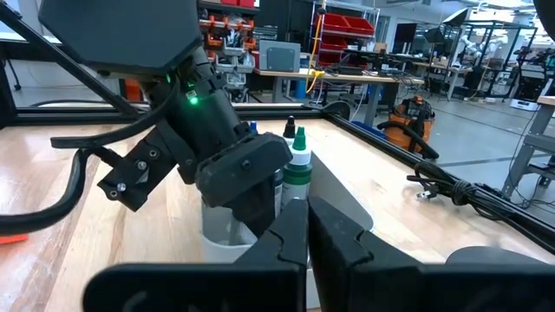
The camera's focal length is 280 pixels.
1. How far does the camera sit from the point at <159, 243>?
294 millimetres.
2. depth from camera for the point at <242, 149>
167 millimetres.
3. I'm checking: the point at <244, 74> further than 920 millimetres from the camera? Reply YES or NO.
YES.
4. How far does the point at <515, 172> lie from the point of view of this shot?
2145 millimetres.
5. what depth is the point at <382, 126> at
2884 millimetres.
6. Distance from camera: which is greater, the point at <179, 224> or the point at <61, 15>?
The point at <179, 224>.
